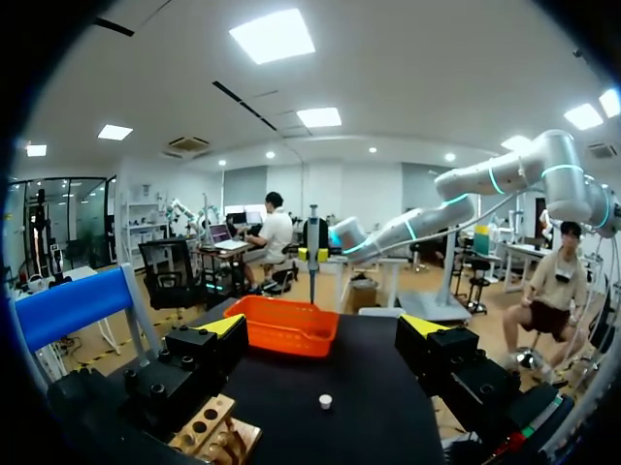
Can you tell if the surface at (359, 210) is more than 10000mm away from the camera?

No

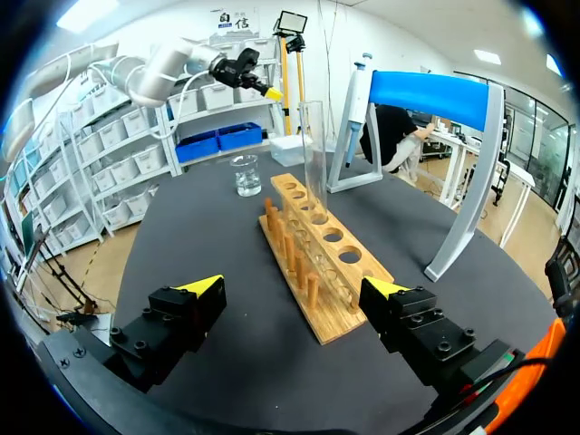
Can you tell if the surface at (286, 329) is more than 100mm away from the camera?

Yes

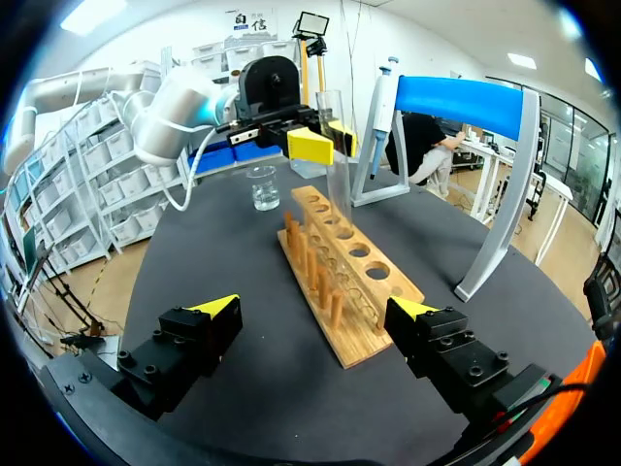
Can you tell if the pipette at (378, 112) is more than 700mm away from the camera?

No

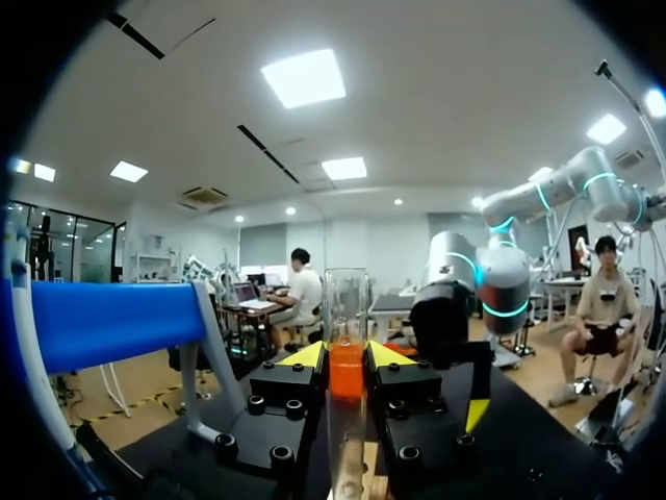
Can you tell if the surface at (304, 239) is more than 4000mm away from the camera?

Yes

